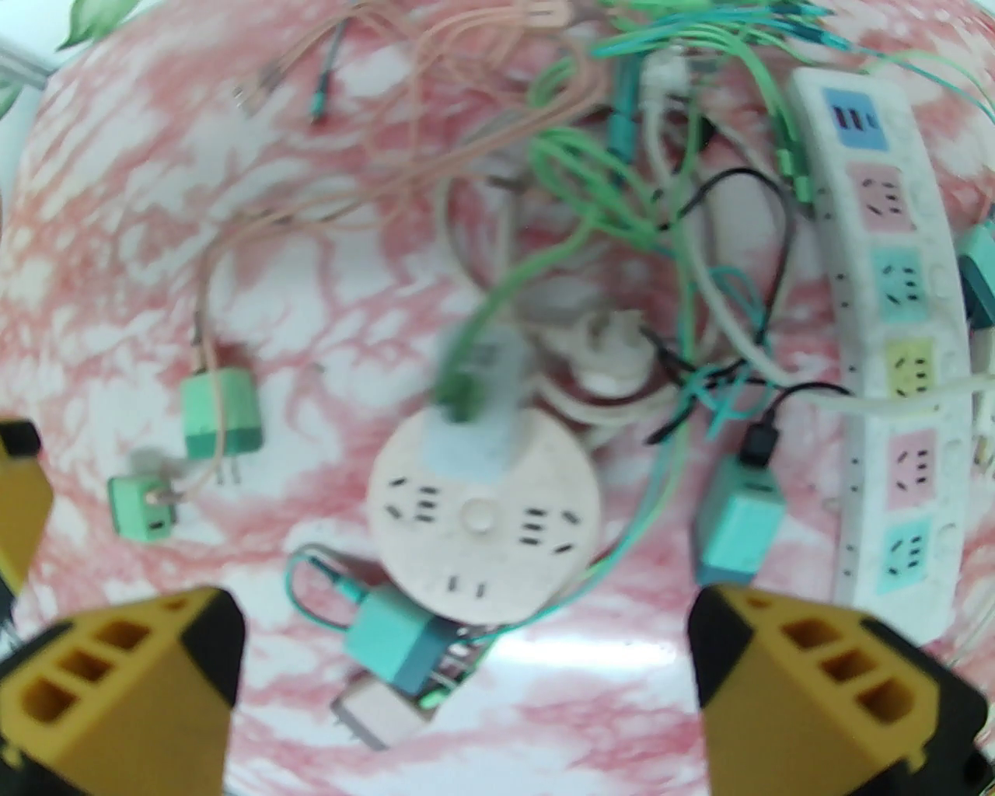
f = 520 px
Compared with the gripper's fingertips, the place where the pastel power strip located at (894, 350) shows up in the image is higher.
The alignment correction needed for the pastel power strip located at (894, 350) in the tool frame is 18.6 cm to the right and 2.0 cm up.
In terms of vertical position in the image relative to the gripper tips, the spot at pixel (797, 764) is further down.
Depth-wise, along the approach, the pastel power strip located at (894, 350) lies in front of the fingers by 9.5 cm.
